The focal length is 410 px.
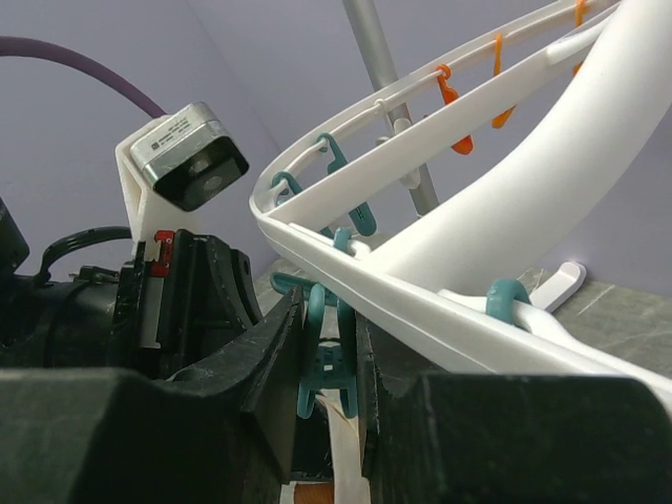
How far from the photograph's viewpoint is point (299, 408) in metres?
0.13

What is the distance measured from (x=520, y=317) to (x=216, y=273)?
129 millimetres

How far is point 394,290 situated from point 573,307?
523 mm

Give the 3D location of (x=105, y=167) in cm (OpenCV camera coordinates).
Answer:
(-40.9, -14.1, 70.0)

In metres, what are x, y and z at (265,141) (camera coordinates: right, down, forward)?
(-0.170, -0.233, 0.886)

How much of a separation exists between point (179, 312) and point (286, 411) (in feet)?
0.27

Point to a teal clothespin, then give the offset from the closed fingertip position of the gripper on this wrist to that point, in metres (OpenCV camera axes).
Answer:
[328, 370], offset (0.000, 0.019, -0.021)

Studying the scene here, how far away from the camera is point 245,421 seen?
6.9 cm

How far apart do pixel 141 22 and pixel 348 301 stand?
780 millimetres

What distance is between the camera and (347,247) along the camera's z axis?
0.13m

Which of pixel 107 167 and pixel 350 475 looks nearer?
pixel 350 475

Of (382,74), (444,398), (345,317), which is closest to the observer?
(444,398)

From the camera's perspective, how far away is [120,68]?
0.69 meters

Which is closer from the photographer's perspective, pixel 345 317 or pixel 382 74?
pixel 345 317

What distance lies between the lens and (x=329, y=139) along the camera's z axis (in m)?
0.26

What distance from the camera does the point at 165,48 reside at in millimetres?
726

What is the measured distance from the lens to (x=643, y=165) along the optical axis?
16.36 inches

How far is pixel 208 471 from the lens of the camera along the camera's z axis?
56 millimetres
